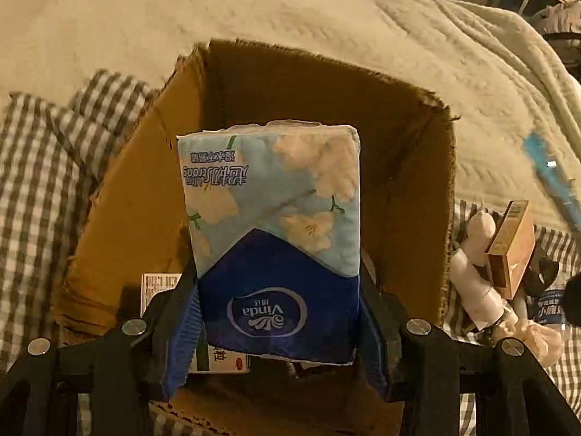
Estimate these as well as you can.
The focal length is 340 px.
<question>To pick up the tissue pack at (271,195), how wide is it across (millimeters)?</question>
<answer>47 millimeters</answer>
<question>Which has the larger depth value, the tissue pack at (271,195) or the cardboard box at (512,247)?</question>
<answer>the cardboard box</answer>
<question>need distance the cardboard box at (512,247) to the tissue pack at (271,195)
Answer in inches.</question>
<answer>13.3 inches</answer>
